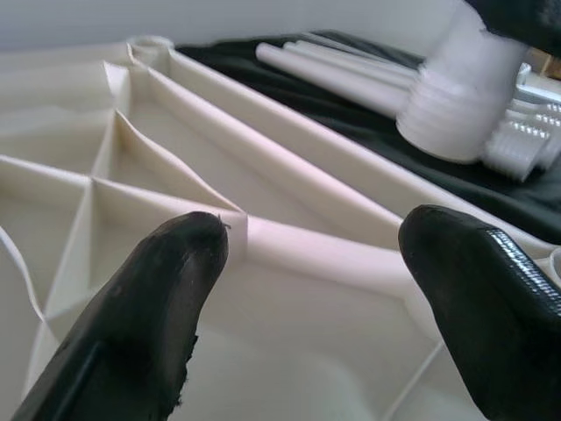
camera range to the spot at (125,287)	6.1 cm
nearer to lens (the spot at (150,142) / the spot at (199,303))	the spot at (199,303)
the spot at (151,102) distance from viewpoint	34.6 cm
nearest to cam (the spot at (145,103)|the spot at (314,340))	the spot at (314,340)
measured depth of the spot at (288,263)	19.4 cm
